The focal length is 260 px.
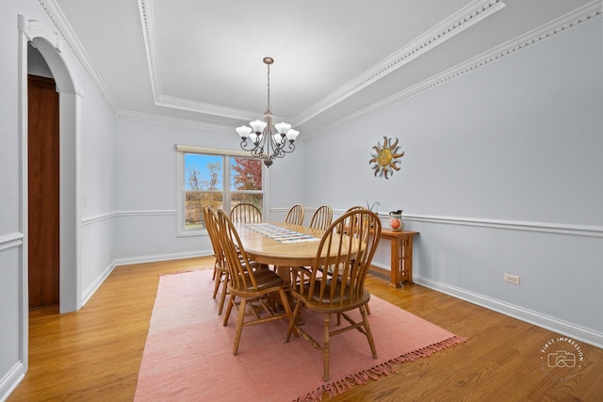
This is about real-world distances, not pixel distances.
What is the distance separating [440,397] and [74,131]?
3.50 metres

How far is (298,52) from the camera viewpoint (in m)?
2.71

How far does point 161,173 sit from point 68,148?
1999 millimetres

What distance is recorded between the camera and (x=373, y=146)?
153 inches

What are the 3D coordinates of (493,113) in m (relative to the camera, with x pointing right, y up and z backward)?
(1.85, 0.85, -2.50)

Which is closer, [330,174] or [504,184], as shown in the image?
[504,184]

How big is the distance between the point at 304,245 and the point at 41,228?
254 centimetres

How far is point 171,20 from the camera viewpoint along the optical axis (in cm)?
221

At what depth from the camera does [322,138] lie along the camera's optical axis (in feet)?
16.8

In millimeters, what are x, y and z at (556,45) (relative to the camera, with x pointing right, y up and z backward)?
(2069, 1262, -2104)

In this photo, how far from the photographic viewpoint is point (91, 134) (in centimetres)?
289

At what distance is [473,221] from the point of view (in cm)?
266

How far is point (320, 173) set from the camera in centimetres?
516

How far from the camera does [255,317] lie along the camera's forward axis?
2283 mm

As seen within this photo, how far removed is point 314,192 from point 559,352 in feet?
13.4

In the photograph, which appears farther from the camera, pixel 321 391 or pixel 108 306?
pixel 108 306

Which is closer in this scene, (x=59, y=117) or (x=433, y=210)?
(x=59, y=117)

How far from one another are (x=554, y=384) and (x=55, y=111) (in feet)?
14.5

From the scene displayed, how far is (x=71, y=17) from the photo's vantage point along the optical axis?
6.73 feet

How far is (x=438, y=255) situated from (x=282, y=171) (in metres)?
3.38

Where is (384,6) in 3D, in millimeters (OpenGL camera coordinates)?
(661, 1545, -2053)

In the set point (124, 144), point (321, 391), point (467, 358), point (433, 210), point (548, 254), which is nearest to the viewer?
point (321, 391)

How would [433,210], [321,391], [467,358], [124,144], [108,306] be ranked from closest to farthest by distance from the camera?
[321,391]
[467,358]
[108,306]
[433,210]
[124,144]
